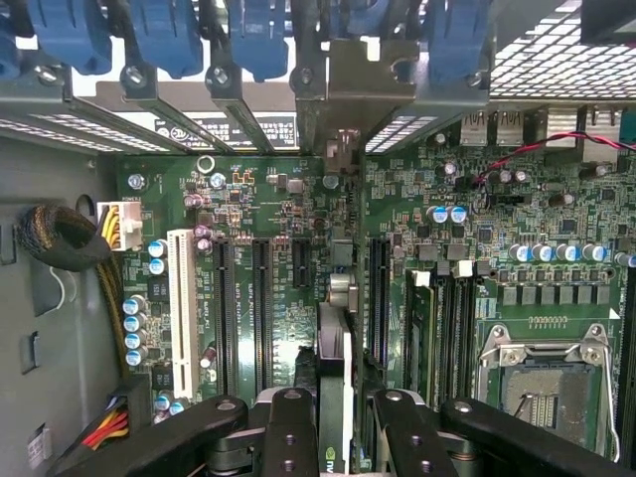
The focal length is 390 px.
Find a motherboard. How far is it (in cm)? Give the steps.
Location: (489, 277)
Endpoints: (124, 279), (626, 304)
Apparent span = √((626 - 124)² + (304 - 279)²) = 503 px
True span ≈ 27.5 cm
Distance = focal length × true span / apparent span = 390 × 27.5 / 503 = 21.3 cm
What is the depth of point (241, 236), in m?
0.205
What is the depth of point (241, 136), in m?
0.193
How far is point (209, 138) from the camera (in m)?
0.162
